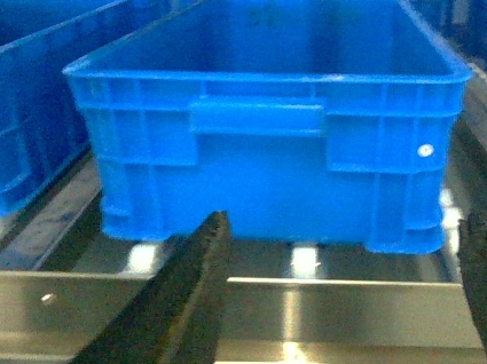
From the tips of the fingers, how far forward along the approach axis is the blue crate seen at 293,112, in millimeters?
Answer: 217 millimeters in the pointing direction.
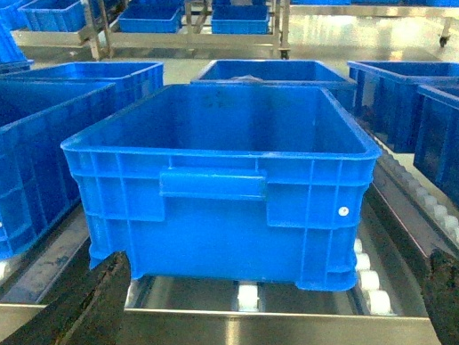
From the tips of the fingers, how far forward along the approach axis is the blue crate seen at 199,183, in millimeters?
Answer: 212 millimeters in the pointing direction.
